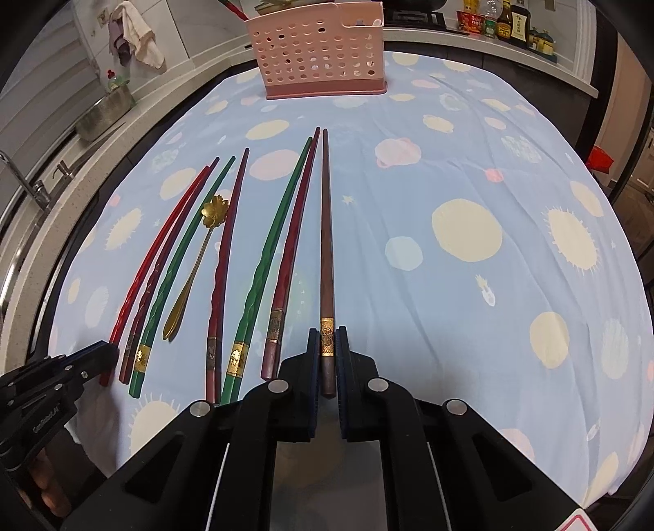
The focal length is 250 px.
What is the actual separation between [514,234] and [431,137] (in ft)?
0.41

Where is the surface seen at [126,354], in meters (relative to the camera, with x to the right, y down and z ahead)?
(-0.152, 0.060, 0.138)

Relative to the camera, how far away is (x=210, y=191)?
210 millimetres

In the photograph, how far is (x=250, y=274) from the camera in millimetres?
155

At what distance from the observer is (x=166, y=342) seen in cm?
14.0

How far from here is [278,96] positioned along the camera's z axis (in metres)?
0.31

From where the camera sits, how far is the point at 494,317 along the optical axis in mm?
117

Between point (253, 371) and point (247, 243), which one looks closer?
point (253, 371)

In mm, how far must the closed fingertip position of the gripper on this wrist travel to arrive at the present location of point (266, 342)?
35

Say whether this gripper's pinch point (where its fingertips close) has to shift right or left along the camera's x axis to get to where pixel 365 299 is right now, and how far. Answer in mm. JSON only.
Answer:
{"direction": "right", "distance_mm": 19}

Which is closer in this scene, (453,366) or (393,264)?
(453,366)

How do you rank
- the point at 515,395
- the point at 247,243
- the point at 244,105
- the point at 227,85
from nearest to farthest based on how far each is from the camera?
the point at 515,395 → the point at 247,243 → the point at 244,105 → the point at 227,85

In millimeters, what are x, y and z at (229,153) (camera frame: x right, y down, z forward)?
(-108, -133, 240)

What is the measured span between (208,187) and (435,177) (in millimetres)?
203

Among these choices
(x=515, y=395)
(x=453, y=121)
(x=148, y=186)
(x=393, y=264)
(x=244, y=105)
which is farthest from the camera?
(x=244, y=105)

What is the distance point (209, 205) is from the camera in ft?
0.60

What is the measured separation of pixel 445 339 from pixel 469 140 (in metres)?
0.20

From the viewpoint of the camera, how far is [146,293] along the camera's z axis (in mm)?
163

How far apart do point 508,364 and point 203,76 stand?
0.81 metres

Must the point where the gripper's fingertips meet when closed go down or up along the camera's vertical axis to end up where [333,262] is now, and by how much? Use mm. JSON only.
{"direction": "up", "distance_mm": 44}

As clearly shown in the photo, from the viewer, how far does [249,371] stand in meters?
0.12

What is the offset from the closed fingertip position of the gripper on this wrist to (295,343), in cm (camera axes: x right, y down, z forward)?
(-1.8, 0.0, -0.1)

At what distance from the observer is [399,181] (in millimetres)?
177

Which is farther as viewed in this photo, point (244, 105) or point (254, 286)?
point (244, 105)

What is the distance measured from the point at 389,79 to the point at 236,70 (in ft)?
1.94

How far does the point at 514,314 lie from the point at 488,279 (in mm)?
27

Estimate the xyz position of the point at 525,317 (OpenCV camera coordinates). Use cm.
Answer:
(11.4, 2.5, 11.2)
